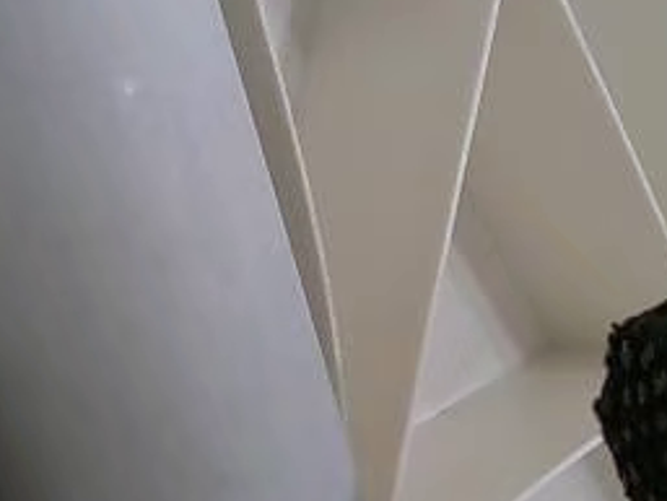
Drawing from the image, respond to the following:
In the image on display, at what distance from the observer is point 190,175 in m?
0.077

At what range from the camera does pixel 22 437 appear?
0.252 feet

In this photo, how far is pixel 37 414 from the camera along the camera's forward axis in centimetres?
7.6

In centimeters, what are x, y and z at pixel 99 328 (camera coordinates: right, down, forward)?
(-1.7, 0.6, 7.5)

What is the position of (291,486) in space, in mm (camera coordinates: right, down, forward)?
(-3, 19, 81)

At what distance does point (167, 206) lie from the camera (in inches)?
3.01

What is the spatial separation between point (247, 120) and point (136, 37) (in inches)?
0.44

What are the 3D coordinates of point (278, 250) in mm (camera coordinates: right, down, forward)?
(-4, 0, 83)

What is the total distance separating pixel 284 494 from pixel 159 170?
0.088 feet

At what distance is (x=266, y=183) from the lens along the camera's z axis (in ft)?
0.270

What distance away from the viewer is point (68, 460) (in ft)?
0.251

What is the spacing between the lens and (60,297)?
0.242 ft

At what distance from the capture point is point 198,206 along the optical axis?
0.078 metres

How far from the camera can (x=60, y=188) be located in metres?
0.073
